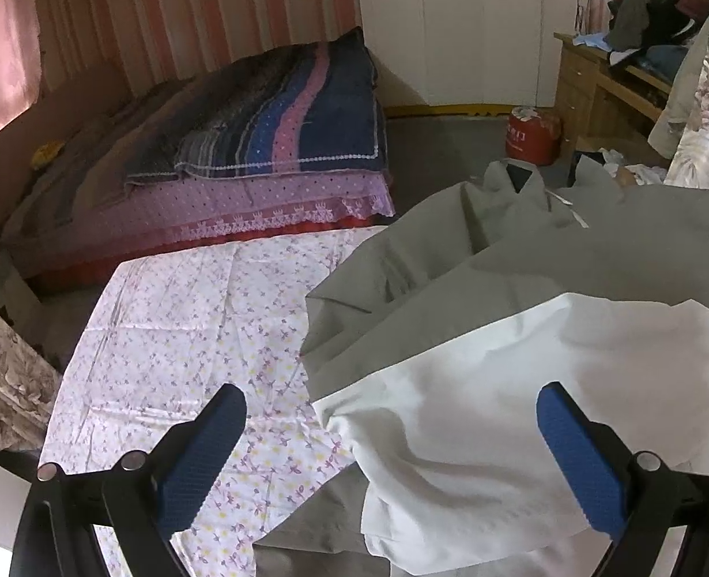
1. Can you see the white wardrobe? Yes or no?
yes
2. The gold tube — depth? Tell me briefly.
I can't tell, because I don't see any gold tube.
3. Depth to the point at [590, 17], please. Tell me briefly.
Close to 1.412 m.
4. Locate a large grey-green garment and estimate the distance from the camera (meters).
[607, 259], 0.193 m
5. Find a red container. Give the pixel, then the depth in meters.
[532, 135], 1.567 m
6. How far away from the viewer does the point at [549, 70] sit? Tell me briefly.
The point at [549, 70] sits about 1.861 m away.
